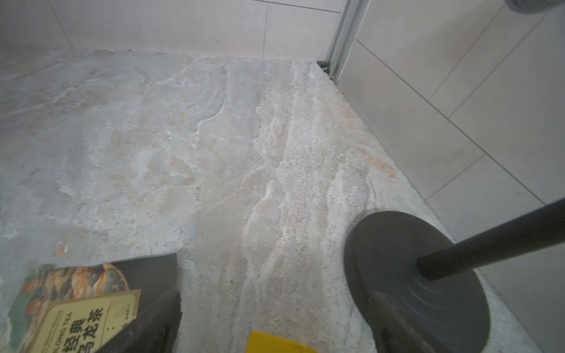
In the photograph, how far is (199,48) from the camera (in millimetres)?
349

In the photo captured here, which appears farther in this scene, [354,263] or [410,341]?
[354,263]

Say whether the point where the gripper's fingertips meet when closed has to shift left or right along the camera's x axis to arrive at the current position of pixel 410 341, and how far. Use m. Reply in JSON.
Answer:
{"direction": "right", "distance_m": 0.045}

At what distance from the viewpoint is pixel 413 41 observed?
27.3cm

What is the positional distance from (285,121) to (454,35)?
21.4 centimetres

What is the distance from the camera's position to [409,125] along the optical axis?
268mm

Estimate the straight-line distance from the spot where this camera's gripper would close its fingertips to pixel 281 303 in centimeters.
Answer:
6.0

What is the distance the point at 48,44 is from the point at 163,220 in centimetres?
34.9

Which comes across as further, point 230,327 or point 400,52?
point 400,52

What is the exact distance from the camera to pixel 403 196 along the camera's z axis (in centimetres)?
23.9

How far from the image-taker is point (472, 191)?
0.22 metres

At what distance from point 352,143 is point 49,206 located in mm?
325

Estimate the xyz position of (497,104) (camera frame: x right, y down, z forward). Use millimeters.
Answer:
(221, -76, 196)

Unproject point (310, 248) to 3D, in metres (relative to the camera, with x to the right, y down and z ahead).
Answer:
(0.032, 0.051, 0.176)

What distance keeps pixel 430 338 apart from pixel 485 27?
297mm

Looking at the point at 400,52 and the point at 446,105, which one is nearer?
the point at 446,105

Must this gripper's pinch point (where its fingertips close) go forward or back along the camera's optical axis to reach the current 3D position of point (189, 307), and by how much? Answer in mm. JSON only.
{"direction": "forward", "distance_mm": 41}

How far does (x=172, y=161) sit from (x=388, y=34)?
356 millimetres

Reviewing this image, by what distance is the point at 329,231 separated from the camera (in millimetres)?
189

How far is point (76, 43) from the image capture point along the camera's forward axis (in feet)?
0.99

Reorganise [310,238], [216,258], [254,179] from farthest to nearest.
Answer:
[254,179]
[310,238]
[216,258]

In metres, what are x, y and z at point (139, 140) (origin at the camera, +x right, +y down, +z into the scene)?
(-0.146, -0.048, 0.217)

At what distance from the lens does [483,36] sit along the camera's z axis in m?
0.21

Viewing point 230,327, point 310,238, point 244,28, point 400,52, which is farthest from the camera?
point 244,28

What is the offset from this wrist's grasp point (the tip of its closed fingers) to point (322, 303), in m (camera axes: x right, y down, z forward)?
(0.037, 0.032, 0.056)

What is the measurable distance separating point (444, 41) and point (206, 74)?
12.75 inches

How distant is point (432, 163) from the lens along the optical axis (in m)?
0.24
